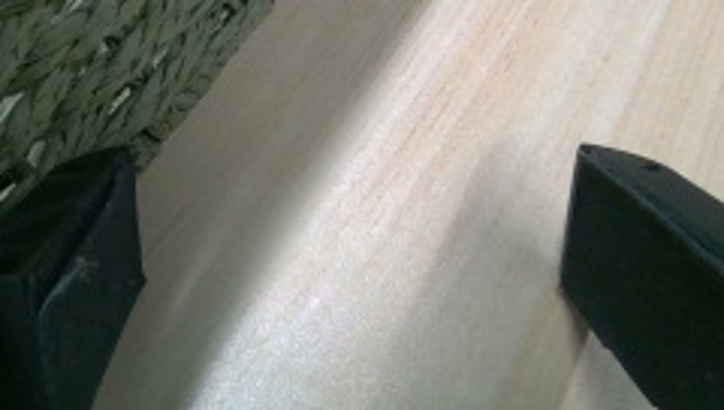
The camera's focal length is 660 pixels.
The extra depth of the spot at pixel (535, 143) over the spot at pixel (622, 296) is 37 millimetres.
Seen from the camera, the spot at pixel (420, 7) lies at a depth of 133 millimetres.
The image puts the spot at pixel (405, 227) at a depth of 111 millimetres.
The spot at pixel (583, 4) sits 137 millimetres from the camera.
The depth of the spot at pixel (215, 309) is 102 millimetres.
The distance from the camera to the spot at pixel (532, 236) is 113 millimetres.
